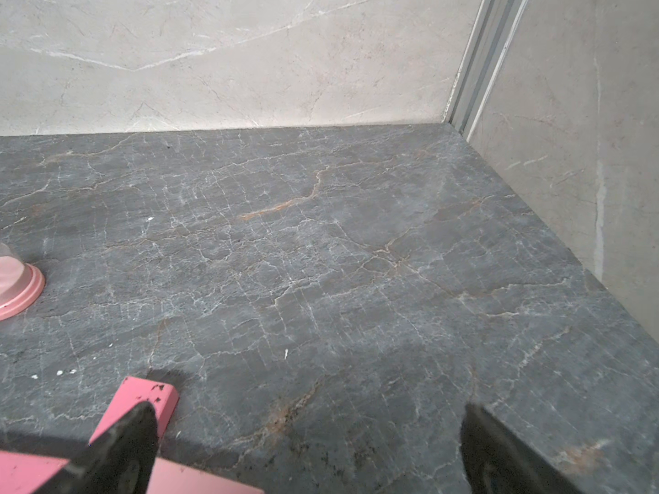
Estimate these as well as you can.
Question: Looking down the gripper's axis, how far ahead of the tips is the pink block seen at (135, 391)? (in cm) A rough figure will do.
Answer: Roughly 5cm.

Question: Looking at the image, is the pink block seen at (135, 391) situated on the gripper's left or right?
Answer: Left.

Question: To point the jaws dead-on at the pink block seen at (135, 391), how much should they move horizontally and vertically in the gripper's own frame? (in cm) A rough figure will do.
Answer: 10cm to the left, 5cm down.

